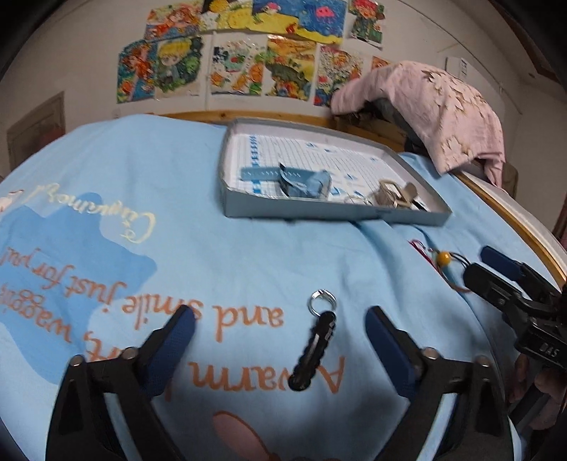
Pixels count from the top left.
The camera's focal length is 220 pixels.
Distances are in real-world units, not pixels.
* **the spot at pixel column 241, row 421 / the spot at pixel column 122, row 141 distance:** 352 millimetres.
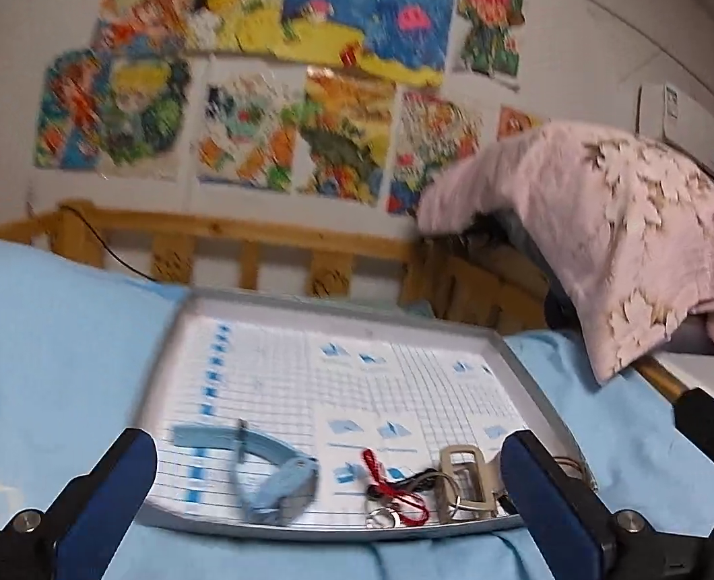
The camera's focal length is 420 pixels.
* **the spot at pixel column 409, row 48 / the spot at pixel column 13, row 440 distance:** 1237 millimetres.
